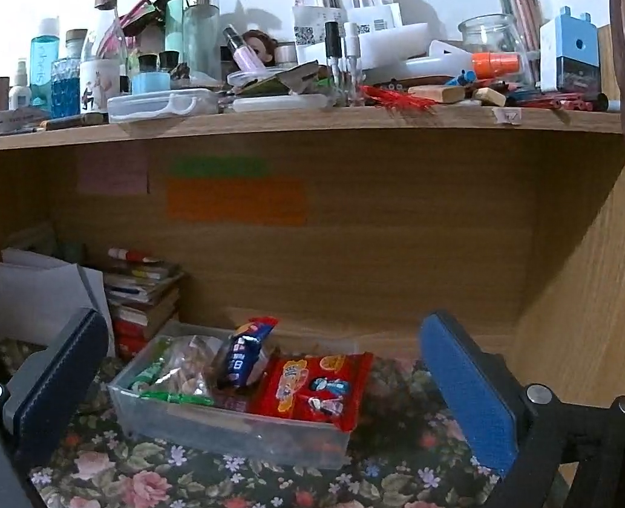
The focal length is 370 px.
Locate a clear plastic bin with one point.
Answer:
[212, 426]

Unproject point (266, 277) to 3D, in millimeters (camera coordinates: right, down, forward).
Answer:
(-65, 33, 529)

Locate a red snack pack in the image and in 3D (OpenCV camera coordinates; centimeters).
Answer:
(315, 387), at (0.5, 12.6, 33.8)

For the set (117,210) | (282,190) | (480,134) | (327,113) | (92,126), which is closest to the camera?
(327,113)

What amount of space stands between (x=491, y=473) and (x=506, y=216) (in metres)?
0.314

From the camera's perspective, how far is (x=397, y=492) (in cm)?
30.9

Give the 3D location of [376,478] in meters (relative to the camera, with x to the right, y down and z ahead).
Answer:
(0.071, 0.230, 0.329)

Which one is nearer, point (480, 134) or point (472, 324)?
point (480, 134)

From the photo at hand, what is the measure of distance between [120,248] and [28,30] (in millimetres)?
471

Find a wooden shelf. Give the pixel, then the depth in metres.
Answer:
(273, 121), 0.246 metres

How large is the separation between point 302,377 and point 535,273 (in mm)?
322

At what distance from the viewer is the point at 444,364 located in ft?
0.301

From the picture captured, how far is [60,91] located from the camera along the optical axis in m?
0.304

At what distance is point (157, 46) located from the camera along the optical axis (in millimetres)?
405

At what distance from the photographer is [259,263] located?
524 mm

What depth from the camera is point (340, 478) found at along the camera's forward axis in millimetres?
332

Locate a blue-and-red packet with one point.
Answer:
[245,351]

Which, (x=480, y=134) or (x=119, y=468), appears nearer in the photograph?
(x=119, y=468)

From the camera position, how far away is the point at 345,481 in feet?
1.076

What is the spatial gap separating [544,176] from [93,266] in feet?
2.214

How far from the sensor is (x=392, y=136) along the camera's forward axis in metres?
0.437
